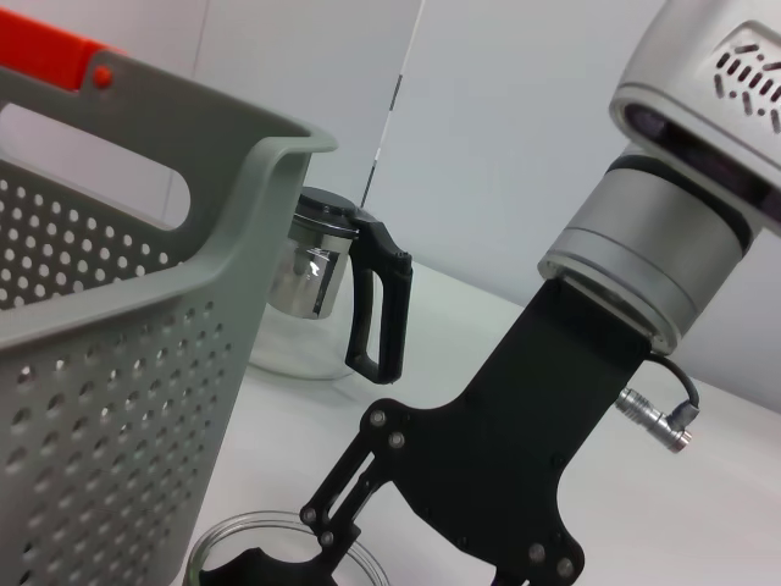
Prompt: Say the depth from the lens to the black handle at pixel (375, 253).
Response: 19.0 in

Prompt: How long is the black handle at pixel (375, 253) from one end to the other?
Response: 4.2 in

